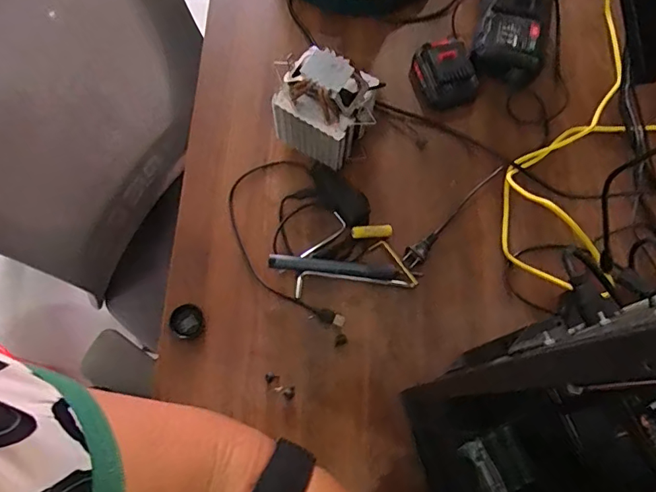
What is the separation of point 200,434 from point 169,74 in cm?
64.1

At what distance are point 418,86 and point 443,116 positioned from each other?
0.184 ft

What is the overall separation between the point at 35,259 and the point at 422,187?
1.863ft

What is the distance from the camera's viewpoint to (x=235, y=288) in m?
0.571

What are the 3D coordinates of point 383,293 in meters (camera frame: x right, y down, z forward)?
(0.068, 0.058, 0.580)

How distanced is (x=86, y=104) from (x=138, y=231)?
10.77 inches

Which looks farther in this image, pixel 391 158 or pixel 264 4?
pixel 264 4

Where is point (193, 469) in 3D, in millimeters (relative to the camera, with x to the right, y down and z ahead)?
(-62, 103, 220)

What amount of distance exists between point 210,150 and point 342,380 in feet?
1.114

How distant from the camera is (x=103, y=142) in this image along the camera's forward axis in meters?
0.733

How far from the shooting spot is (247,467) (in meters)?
0.233

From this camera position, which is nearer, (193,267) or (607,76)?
(193,267)

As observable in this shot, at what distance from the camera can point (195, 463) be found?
0.222 m

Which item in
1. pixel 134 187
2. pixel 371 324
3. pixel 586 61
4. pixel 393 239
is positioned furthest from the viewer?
pixel 134 187

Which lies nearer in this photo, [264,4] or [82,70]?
[82,70]

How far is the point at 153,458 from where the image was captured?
0.212 m

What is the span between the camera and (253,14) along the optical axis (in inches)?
28.16

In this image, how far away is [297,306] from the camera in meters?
0.574

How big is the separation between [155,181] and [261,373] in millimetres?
458

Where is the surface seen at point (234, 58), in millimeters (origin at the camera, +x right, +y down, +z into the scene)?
(-136, -272, 693)

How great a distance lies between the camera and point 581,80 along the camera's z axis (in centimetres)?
67.4

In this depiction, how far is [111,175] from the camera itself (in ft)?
2.481

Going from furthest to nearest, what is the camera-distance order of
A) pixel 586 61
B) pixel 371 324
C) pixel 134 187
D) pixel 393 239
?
pixel 134 187 > pixel 586 61 > pixel 393 239 > pixel 371 324
